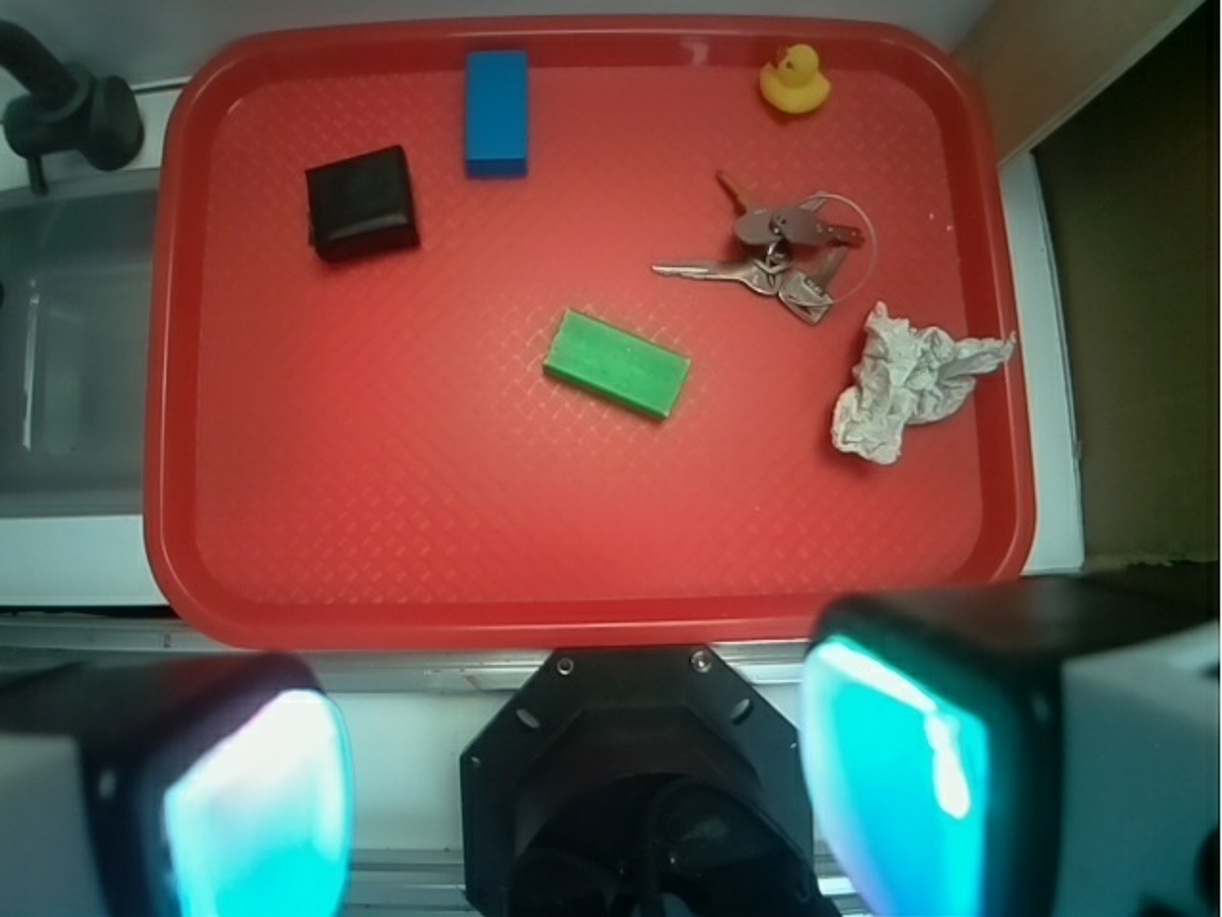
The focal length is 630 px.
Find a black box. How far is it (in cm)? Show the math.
Position in the image: (359, 201)
Edges: (309, 215), (412, 195)
Apparent span = sqrt((412 - 309)^2 + (215 - 195)^2) = 105 px
Physical span ≈ 4.8 cm
Distance from the camera = focal length * physical span / apparent span = 630 * 4.8 / 105 = 28.8 cm
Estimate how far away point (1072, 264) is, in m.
0.306
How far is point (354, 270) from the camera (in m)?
0.297
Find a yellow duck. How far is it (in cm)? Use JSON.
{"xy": [797, 81], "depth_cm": 29.7}
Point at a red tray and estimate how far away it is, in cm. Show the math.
Position in the image: (384, 480)
Edges: (152, 336), (1015, 329)
Apparent span = sqrt((1015 - 152)^2 + (336 - 329)^2) = 863 px
Physical span ≈ 40.5 cm
Distance from the camera = focal length * physical span / apparent span = 630 * 40.5 / 863 = 29.6 cm
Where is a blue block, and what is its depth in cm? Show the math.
Position in the image: (499, 113)
Edges: (464, 114), (526, 114)
Apparent span = 526 - 464 = 62 px
Physical span ≈ 2.9 cm
Distance from the camera = focal length * physical span / apparent span = 630 * 2.9 / 62 = 29.5 cm
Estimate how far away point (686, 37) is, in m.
0.301
